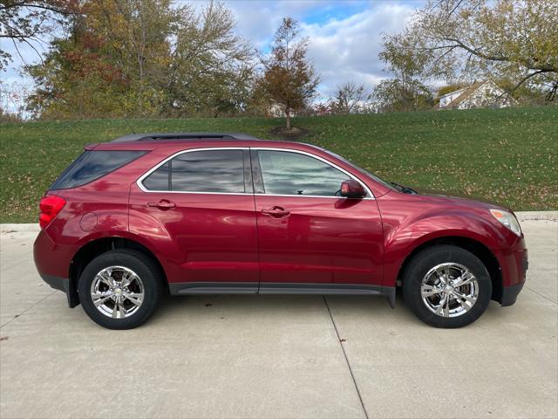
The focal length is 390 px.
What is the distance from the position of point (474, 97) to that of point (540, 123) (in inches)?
509

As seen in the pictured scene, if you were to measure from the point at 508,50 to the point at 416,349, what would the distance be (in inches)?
649

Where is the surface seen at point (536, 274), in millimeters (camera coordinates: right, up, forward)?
(3312, -835, 5059)

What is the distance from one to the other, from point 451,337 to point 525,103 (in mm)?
28147

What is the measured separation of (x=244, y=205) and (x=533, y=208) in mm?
8294

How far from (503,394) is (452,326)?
932mm

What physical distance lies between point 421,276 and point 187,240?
2.10m

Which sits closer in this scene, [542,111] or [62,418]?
[62,418]

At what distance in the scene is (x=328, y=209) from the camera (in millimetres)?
3471

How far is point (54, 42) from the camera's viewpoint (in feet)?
79.7

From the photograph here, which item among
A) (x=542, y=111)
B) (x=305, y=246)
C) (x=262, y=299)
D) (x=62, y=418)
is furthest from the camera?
(x=542, y=111)

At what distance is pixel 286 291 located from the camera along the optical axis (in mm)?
3590

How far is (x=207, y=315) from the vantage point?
3.95m

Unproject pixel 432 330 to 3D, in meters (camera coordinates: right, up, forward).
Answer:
(1.39, -1.09, 3.54)

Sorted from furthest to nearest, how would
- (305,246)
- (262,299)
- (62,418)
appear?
1. (262,299)
2. (305,246)
3. (62,418)

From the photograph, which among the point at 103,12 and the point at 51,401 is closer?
the point at 51,401

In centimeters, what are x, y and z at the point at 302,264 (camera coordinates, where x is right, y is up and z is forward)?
(21, -49, 351)

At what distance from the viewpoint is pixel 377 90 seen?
32094 millimetres

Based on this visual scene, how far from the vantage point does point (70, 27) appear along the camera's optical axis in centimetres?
2322

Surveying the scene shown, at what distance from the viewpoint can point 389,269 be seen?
11.4ft

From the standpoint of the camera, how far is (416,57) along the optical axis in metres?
21.8

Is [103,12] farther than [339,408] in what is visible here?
Yes

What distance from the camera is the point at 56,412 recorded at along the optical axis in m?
2.52
